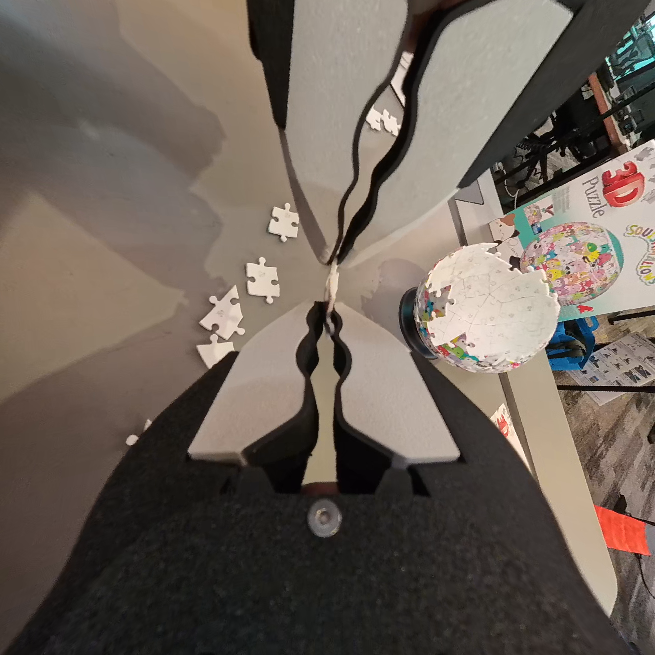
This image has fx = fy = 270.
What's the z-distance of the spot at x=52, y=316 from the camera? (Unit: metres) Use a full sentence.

The spot at x=52, y=316 appears at a camera distance of 0.160m.

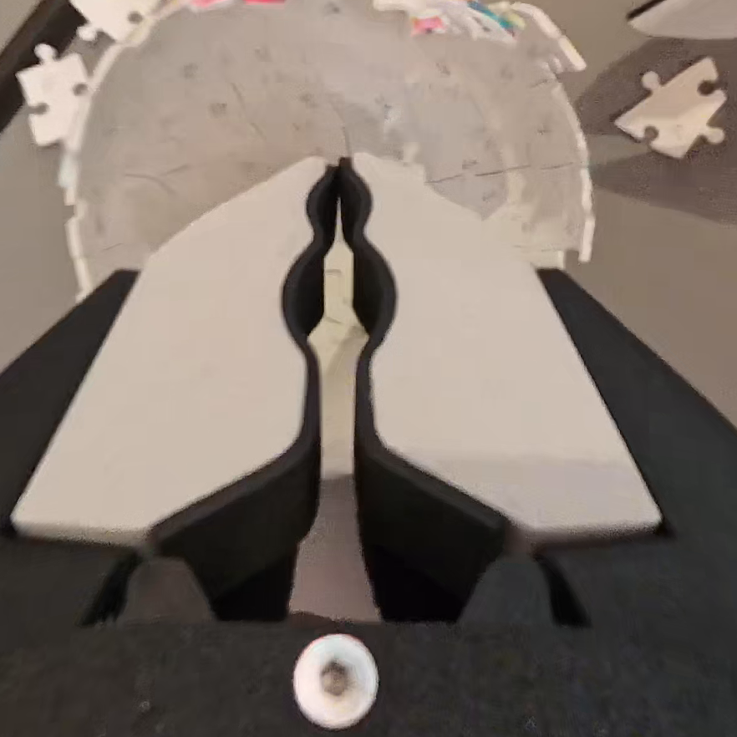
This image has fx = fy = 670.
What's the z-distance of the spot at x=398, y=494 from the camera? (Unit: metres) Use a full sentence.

The spot at x=398, y=494 appears at a camera distance of 0.074m.

